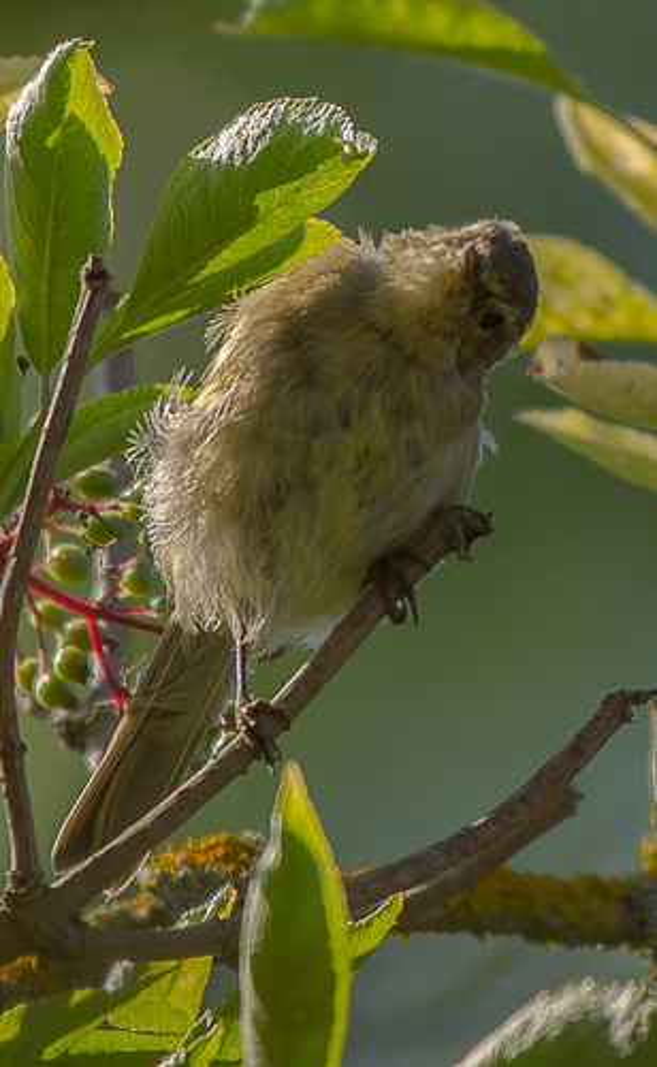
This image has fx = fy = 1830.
The distance between the lens and the berry cluster is 250mm.
